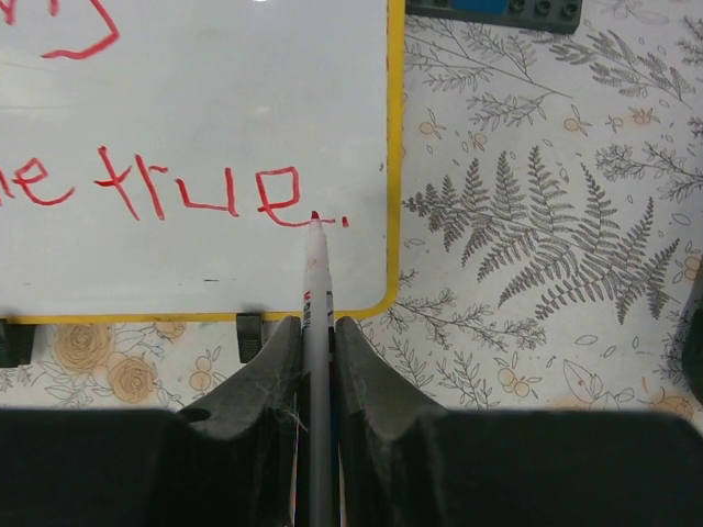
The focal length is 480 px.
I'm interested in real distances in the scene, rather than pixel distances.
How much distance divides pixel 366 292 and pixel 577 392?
5.16 inches

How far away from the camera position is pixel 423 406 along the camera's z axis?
0.08 meters

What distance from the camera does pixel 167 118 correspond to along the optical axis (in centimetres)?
18.7

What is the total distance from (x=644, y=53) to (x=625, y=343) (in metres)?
0.18

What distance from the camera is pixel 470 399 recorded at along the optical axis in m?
0.27

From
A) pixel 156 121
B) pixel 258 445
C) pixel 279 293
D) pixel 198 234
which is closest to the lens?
pixel 258 445

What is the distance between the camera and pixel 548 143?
0.30m

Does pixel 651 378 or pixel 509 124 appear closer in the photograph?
pixel 651 378

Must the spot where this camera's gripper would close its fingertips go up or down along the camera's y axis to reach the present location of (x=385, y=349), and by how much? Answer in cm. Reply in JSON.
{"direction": "down", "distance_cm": 3.0}

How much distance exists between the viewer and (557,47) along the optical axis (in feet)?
1.03

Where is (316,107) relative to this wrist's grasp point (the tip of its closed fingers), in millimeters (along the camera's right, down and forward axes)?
(-3, -81, 36)

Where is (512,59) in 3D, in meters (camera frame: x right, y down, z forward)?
(0.103, -0.131, 0.313)

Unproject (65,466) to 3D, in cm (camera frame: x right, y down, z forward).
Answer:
(-1.9, 1.3, 3.0)

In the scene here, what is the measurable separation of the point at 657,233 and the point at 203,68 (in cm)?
26.3

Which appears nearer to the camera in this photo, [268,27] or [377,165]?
[268,27]

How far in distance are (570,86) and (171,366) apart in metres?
0.30

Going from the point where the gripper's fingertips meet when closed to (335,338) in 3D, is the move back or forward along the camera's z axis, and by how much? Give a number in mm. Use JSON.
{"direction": "back", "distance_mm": 22}

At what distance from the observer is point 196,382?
0.900 ft

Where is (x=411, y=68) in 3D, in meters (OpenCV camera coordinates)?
(0.039, -0.127, 0.314)

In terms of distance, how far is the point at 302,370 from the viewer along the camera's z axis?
0.12 metres

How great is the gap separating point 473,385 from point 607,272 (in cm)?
10.1

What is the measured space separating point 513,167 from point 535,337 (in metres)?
0.10

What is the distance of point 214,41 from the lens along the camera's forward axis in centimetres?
16.9

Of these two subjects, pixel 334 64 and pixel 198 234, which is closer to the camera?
pixel 334 64

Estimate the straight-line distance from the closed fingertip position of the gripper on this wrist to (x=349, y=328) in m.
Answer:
0.02

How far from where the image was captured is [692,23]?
314 millimetres

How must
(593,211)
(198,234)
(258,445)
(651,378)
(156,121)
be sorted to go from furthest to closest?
(593,211), (651,378), (198,234), (156,121), (258,445)
